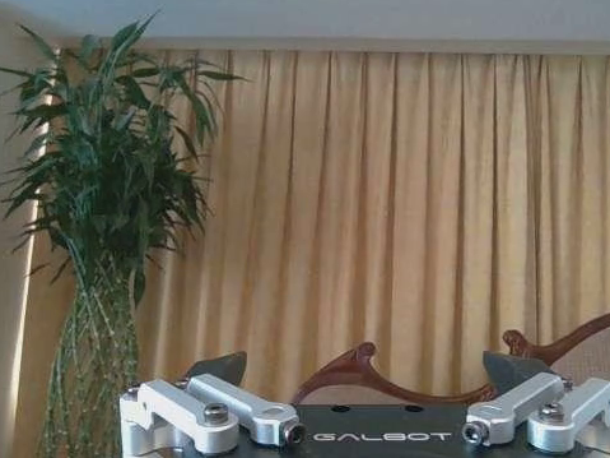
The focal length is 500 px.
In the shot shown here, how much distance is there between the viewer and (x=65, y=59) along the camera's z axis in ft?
9.04

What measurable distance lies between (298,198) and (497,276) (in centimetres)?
106.0

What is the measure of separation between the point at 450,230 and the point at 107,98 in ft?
5.36

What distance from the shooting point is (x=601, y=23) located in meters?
2.09

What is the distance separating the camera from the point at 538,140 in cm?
245.7

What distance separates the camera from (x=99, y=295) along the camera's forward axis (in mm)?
1931

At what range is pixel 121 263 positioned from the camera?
1.97 m

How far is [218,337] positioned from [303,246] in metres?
0.63

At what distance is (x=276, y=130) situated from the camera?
266.1cm

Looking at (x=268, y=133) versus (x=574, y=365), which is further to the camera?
(x=268, y=133)

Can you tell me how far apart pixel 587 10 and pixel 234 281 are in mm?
2001

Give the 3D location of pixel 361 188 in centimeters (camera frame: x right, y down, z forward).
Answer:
(28.8, -20.7, 255.4)

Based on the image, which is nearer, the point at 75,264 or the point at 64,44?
the point at 75,264

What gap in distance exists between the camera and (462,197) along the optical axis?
97.10 inches

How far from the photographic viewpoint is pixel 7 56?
8.288 ft

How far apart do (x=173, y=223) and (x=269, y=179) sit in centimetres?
58.2

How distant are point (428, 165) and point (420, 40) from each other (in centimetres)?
61.1

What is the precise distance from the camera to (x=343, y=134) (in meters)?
2.61

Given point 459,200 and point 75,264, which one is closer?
point 75,264

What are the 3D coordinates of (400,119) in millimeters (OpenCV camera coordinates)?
(494, -565, 2575)

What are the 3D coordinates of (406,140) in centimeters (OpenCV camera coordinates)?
(52.3, -45.0, 255.1)
